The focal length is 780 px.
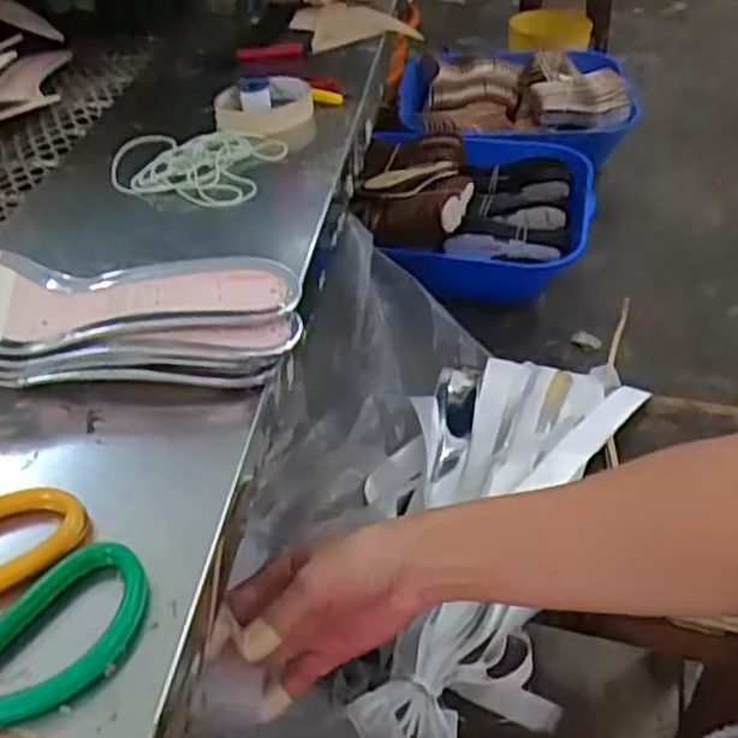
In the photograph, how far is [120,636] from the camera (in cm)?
31.4

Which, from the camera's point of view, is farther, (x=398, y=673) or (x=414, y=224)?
(x=414, y=224)

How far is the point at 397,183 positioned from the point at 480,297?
297 mm

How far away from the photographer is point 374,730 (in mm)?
549

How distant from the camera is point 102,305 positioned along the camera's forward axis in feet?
1.374

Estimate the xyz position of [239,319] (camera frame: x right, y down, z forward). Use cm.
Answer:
(-6.8, -2.6, 41.0)

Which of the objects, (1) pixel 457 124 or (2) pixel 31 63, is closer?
(2) pixel 31 63

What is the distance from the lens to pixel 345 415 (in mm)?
1212

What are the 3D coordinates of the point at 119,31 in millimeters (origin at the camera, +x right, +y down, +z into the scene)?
(-284, -384, 893)

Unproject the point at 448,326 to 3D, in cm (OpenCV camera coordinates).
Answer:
(12.7, -6.8, 124.9)

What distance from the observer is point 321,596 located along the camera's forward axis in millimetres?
411

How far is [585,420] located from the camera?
709mm

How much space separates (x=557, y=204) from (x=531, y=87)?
556 mm

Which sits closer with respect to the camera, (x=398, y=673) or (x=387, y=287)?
(x=398, y=673)

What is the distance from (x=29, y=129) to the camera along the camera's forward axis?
69.3 cm

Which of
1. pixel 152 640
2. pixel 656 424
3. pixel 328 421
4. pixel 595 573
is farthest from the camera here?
pixel 328 421

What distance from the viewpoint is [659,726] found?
97.2cm

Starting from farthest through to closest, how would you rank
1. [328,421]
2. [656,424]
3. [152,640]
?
[328,421] → [656,424] → [152,640]

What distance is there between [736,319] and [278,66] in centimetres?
126.2

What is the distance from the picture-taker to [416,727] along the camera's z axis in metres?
0.556

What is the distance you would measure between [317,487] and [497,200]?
88.9 cm

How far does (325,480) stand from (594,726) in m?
0.460

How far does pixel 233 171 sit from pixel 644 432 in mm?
435
